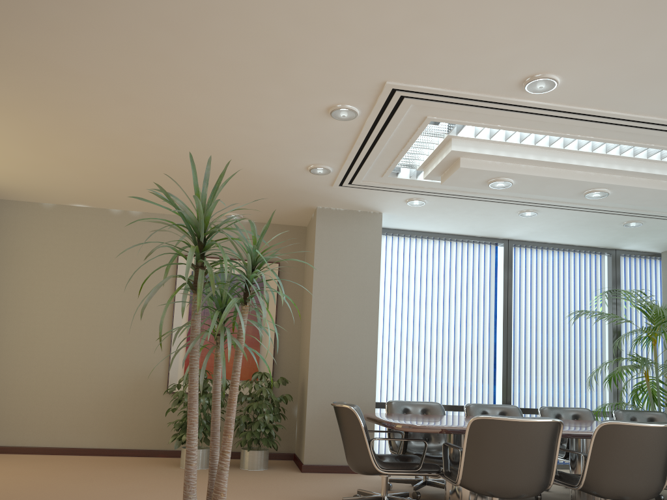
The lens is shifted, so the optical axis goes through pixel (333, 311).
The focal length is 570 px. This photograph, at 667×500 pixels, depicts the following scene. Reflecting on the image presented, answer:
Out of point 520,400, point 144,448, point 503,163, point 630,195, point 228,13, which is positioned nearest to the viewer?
point 228,13

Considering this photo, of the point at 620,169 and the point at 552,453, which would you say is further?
the point at 620,169

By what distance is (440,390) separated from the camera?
755 centimetres

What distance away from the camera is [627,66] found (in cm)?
355

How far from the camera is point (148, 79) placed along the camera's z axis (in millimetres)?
3966

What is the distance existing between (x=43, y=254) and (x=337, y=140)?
427 cm

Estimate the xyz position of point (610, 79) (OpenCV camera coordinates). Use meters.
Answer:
(1.79, -1.49, 3.70)

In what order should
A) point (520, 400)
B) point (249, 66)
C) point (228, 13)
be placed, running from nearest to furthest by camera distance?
point (228, 13)
point (249, 66)
point (520, 400)

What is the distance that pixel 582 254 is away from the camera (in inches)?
319

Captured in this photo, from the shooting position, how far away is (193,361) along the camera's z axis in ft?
8.68

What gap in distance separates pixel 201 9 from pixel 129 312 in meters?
4.66

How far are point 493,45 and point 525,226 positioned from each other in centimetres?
405

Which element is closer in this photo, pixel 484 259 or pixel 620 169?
pixel 620 169

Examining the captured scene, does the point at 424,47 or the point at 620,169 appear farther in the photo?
the point at 620,169

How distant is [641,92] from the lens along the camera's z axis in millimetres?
3844

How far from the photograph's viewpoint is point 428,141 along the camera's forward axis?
483cm

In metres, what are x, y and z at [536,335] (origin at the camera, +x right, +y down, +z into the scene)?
(2.79, 0.34, 7.89)

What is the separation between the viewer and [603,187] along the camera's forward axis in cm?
515

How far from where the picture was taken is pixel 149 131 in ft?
15.8

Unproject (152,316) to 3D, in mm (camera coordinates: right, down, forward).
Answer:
(-2267, 63, 7177)

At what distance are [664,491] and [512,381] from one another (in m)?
2.18

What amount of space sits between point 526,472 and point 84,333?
5.46 meters

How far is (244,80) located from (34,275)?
14.7 feet
